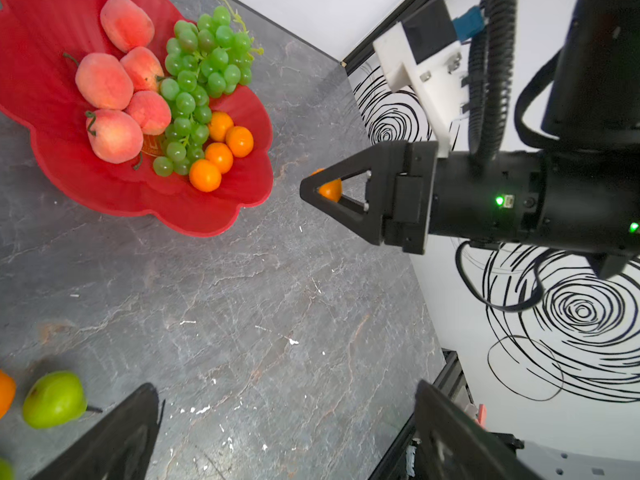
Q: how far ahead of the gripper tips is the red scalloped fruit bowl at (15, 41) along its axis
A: approximately 17.7 cm
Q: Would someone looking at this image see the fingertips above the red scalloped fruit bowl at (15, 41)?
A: no
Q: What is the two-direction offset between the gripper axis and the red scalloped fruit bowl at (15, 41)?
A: 19.8 cm to the left and 11.6 cm up
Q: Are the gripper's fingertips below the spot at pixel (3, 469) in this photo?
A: no
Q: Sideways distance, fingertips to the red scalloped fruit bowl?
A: 19.8 cm to the left
